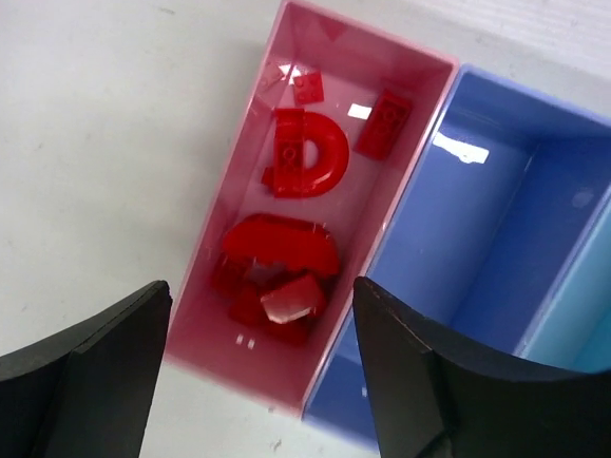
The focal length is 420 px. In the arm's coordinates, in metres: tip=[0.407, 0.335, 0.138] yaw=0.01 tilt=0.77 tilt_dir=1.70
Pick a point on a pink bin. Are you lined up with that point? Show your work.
Pink bin: pixel (370, 33)
Where the gripper would land if lowered vertically: (280, 256)
Gap right in the image ≈ 0.041 m
Gap up in the image ≈ 0.095 m
Image right, in the arm's axes = (cos(yaw), sin(yaw)) = (cos(0.01), sin(0.01)) = (1.000, 0.010)
Image up, in the arm's axes = (-sin(yaw), cos(yaw)) = (-0.010, 1.000)
Move = gap right × image right + gap up × image up = 0.041 × (1.000, 0.010) + 0.095 × (-0.010, 1.000) = (0.040, 0.095) m
Target = tip + move = (0.407, 0.335) + (0.040, 0.095) = (0.447, 0.430) m
Length of the move = √(0.040² + 0.095²) = 0.103 m
Lined up (within 0.02 m)? 0.103 ≥ 0.02, so no
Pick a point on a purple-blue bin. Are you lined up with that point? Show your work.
Purple-blue bin: pixel (462, 252)
Where the gripper would land if lowered vertically: (280, 256)
Gap right in the image ≈ 0.102 m
Gap up in the image ≈ -0.002 m
Image right, in the arm's axes = (cos(yaw), sin(yaw)) = (cos(0.01), sin(0.01)) = (1.000, 0.010)
Image up, in the arm's axes = (-sin(yaw), cos(yaw)) = (-0.010, 1.000)
Move = gap right × image right + gap up × image up = 0.102 × (1.000, 0.010) + (-0.002) × (-0.010, 1.000) = (0.102, -0.001) m
Target = tip + move = (0.407, 0.335) + (0.102, -0.001) = (0.509, 0.334) m
Length of the move = √(0.102² + (-0.001)²) = 0.102 m
Lined up (within 0.02 m)? 0.102 ≥ 0.02, so no
